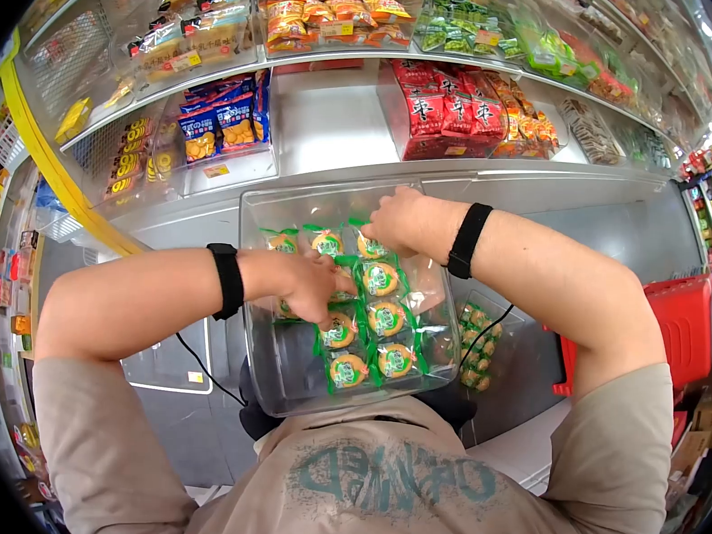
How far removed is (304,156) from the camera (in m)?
0.581

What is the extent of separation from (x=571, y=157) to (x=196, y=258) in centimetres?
108.4

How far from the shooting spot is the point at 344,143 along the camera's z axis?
0.600 meters

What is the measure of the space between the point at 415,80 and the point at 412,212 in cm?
40.8

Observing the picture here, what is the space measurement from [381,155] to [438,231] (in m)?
0.413

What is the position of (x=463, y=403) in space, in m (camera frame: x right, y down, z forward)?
(0.201, 0.265, 0.456)

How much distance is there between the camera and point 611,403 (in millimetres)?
114

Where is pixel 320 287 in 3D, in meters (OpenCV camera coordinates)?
(-0.040, 0.024, 0.314)

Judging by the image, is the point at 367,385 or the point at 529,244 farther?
the point at 367,385

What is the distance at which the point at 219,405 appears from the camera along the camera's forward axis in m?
0.795

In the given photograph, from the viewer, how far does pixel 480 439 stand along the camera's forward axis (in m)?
0.848

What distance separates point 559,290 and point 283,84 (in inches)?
31.15

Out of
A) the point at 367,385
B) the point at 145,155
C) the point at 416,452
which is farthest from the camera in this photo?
the point at 145,155

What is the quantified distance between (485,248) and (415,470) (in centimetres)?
22.1

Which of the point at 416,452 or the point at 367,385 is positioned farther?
the point at 367,385

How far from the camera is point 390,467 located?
247 millimetres

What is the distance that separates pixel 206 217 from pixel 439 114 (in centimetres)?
52.3

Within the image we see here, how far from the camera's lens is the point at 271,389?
1.210 feet

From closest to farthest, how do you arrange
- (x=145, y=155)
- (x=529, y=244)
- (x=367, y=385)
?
(x=529, y=244)
(x=367, y=385)
(x=145, y=155)

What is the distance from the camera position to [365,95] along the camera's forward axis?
0.645m

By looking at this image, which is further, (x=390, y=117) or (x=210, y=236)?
(x=390, y=117)

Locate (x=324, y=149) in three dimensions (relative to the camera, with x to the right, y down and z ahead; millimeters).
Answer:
(-75, -266, 591)

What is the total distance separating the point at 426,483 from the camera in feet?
0.627
